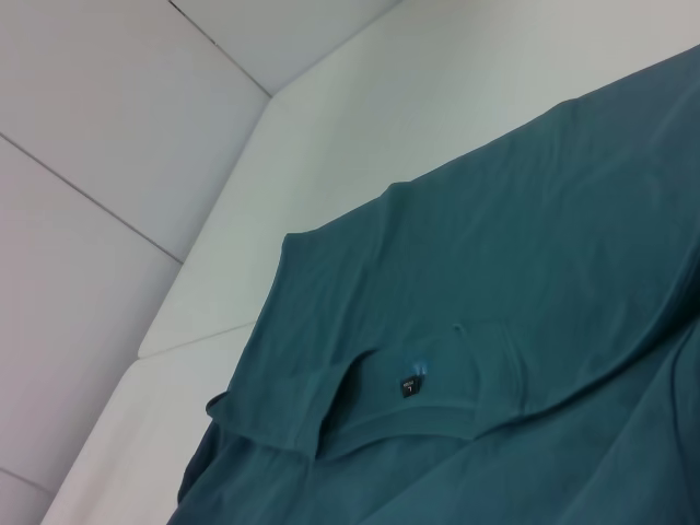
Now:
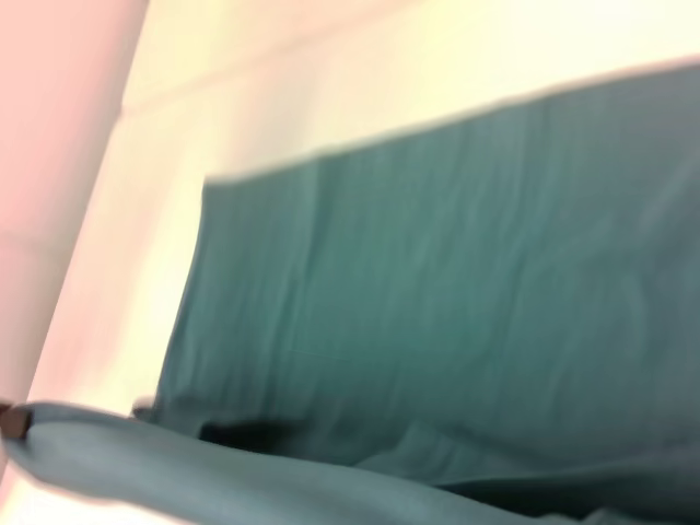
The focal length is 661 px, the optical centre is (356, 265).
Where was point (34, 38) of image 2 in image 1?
[75, 279]
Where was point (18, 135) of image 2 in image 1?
[37, 364]
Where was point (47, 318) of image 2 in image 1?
out of view
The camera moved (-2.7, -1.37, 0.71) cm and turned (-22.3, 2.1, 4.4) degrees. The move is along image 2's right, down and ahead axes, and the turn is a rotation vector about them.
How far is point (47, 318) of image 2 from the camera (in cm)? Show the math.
Match in image 1: out of view, so can't triangulate
Estimated depth ≈ 96.9 cm
